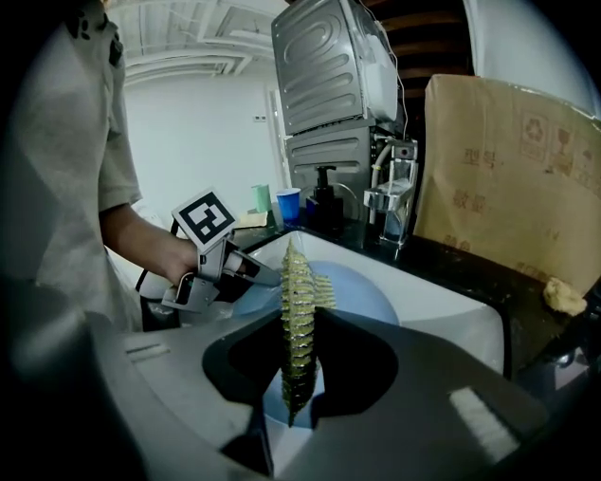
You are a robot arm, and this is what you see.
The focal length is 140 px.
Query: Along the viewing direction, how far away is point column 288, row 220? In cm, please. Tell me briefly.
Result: 40 centimetres, roughly.
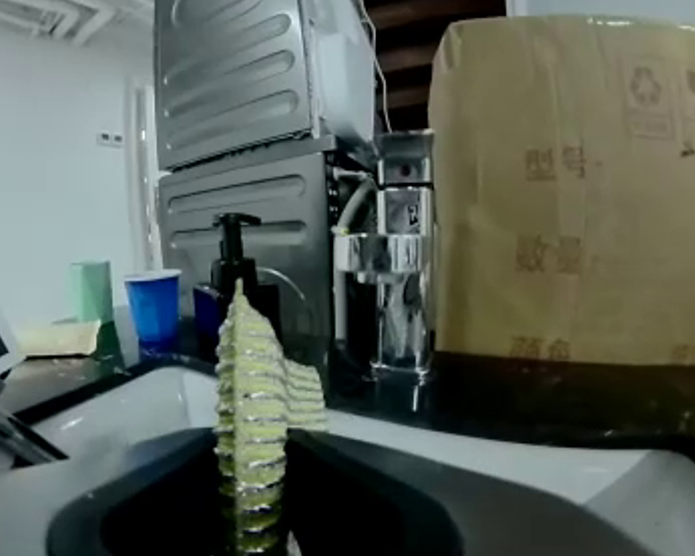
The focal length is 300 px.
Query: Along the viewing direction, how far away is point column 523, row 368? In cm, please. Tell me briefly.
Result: 26 centimetres, roughly.
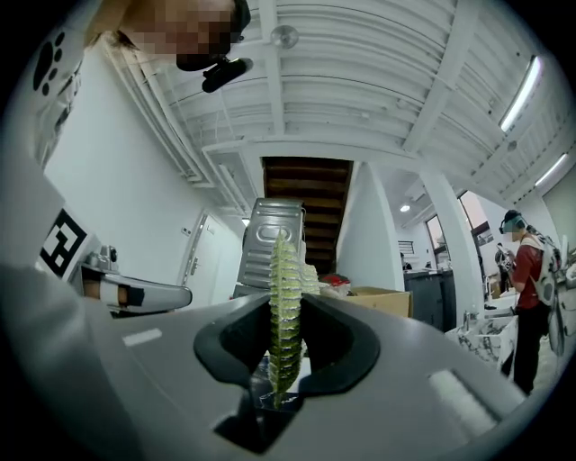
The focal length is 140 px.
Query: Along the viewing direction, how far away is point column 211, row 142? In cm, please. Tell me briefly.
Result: 162 centimetres, roughly.
